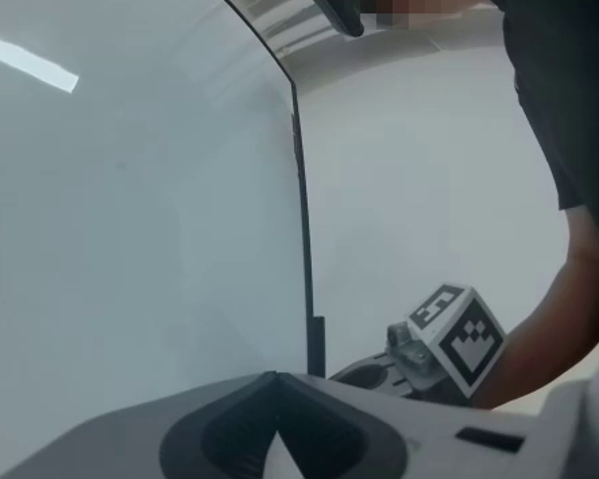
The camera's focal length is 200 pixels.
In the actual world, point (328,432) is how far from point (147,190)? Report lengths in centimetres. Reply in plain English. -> Straight-line distance, point (328,432) to point (147,190): 16.9 centimetres.
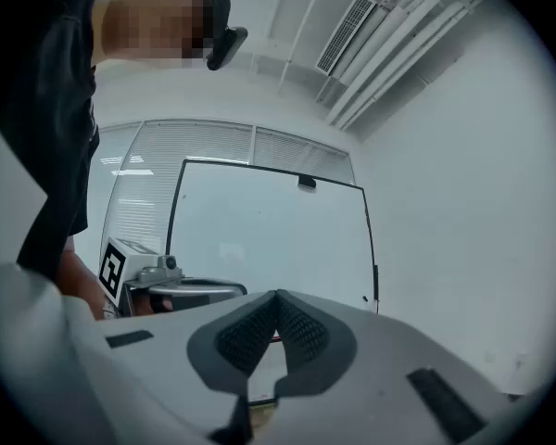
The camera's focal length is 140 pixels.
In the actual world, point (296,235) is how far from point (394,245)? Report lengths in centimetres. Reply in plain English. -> Straight-line distance, point (296,235) to point (394,245): 115.9 centimetres.
